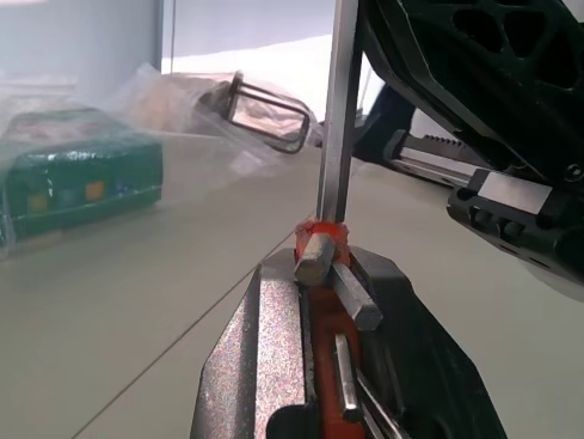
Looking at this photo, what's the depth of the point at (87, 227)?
Close to 43.8 cm.
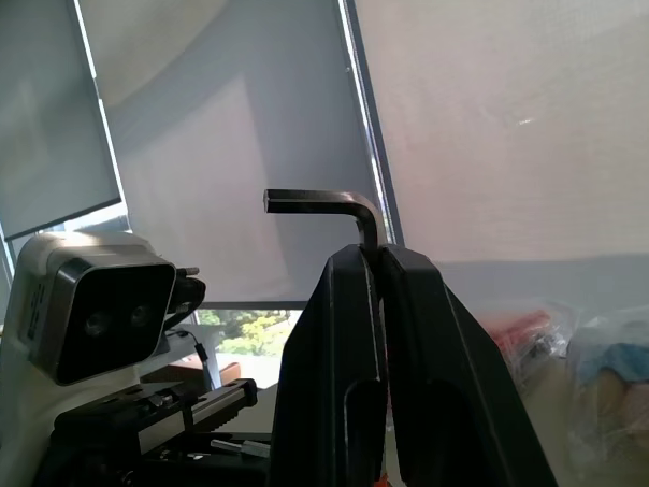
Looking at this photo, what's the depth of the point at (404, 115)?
Close to 85.6 cm.
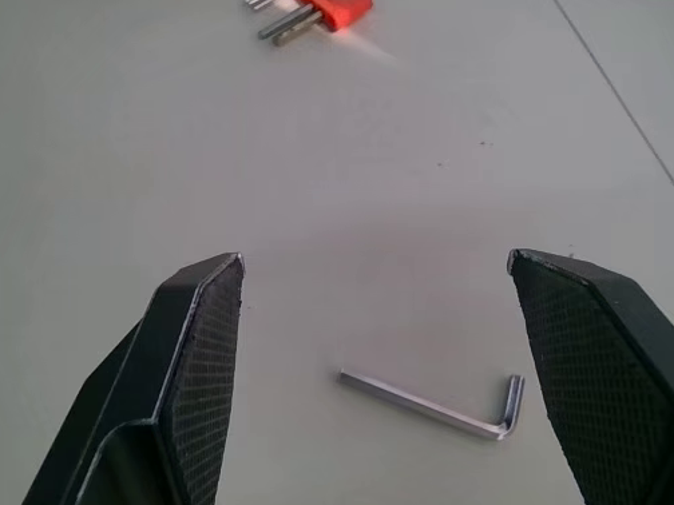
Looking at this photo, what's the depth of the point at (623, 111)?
Close to 30.0 cm.
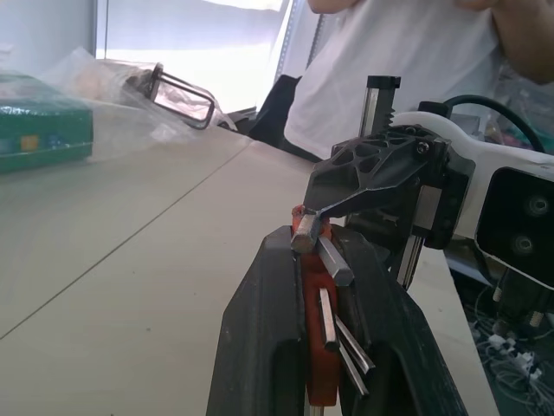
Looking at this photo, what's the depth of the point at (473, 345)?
Close to 37.7 cm.
